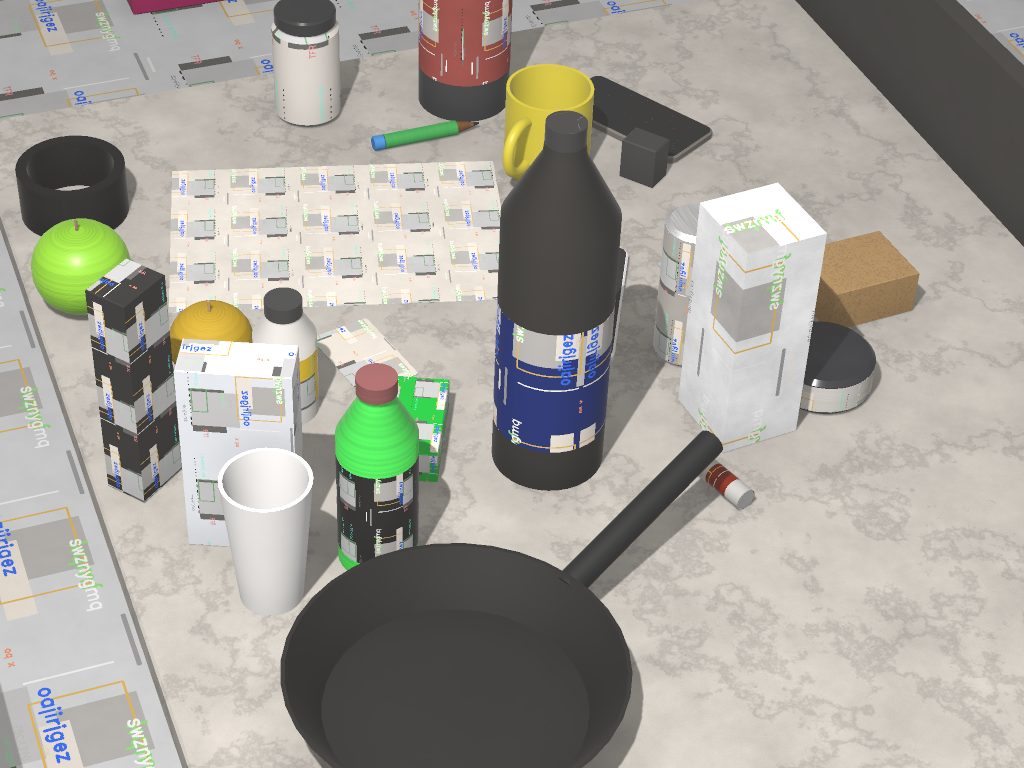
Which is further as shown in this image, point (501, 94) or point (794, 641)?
point (501, 94)

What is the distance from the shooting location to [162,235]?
1905mm

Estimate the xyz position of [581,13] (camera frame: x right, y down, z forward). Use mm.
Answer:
(128, -682, 3961)

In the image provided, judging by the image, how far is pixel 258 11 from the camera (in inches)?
154.64

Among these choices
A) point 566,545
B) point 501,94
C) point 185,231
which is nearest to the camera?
point 566,545

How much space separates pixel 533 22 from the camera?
393.1 cm

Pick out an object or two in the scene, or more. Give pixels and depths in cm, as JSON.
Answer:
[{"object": "box", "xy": [231, 418], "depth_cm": 152.7}, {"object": "pan", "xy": [471, 651], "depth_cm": 153.2}]

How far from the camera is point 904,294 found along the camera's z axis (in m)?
1.840

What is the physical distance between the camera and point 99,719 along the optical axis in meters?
2.636

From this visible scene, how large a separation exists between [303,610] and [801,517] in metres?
0.403

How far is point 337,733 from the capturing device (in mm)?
1471

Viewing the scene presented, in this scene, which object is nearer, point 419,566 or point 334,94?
point 419,566

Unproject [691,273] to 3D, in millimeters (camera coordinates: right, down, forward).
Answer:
(144, -89, 1722)

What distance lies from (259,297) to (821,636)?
582 millimetres

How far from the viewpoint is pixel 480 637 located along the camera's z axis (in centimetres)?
154.3

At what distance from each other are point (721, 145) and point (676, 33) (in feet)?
0.672

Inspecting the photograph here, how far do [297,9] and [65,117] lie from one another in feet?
0.822

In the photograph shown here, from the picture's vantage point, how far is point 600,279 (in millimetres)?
1550
